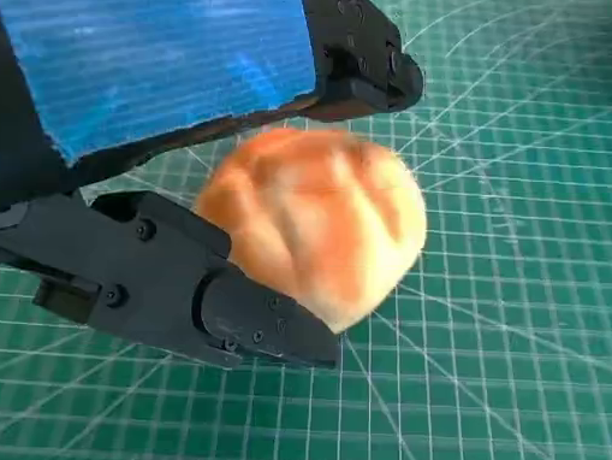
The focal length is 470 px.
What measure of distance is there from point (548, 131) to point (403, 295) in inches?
4.43

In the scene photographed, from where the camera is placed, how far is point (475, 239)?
0.18m

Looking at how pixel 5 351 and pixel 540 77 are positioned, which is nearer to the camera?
pixel 5 351

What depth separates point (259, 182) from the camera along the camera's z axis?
139mm

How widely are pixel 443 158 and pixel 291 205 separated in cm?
9.6

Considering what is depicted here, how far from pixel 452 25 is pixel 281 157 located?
165 millimetres

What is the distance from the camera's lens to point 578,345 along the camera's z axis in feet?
0.53

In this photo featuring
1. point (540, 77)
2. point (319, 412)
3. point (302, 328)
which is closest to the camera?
point (302, 328)

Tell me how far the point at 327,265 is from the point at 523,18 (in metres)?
0.21

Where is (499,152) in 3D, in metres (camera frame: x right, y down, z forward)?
(0.086, -0.035, 0.206)

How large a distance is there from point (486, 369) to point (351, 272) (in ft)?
0.21

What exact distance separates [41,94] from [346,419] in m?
0.13

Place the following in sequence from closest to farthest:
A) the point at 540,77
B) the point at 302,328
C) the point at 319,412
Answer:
1. the point at 302,328
2. the point at 319,412
3. the point at 540,77

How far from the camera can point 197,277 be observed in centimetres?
8.8

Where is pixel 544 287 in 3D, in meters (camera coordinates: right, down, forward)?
(0.089, 0.021, 0.172)

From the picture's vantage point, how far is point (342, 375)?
15.5 cm

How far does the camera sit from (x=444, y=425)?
0.15 meters

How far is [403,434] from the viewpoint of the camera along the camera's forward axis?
0.14m

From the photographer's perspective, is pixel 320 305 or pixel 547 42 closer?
pixel 320 305

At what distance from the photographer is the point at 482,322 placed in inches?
6.48

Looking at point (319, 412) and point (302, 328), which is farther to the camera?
point (319, 412)

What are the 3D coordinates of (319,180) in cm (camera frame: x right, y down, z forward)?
(0.4, -1.5, 14.0)

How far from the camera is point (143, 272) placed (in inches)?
3.15
